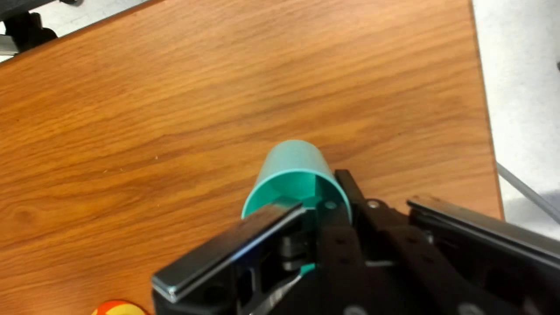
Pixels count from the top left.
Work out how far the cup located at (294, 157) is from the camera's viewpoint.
16.4 centimeters

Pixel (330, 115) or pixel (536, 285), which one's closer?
Pixel (536, 285)

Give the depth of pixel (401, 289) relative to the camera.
8.7 centimeters

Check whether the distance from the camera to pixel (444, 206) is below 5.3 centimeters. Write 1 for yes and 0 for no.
0

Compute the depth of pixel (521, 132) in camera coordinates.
89.1 centimeters

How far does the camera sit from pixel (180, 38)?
22.5 centimeters

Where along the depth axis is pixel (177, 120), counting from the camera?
24.3 centimeters

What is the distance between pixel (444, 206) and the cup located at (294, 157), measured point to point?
7.2 centimeters

